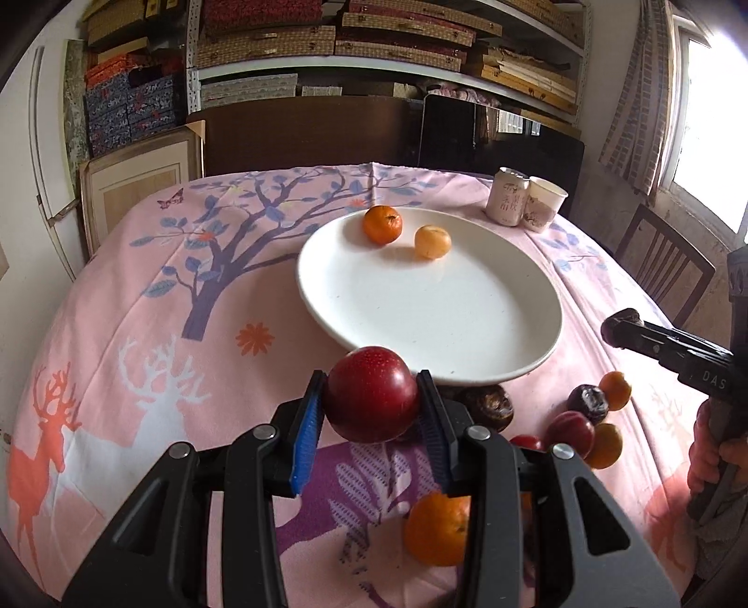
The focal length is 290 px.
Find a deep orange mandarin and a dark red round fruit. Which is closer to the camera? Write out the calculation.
Deep orange mandarin: at (382, 225), depth ≈ 30.4 cm
Dark red round fruit: at (370, 398), depth ≈ 9.7 cm
Compare the depths: 9.7 < 30.4
Answer: dark red round fruit
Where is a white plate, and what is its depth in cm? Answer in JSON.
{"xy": [421, 309], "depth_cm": 25.7}
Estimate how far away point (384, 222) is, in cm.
30.3
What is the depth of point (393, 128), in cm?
99.5
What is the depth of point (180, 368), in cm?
19.1
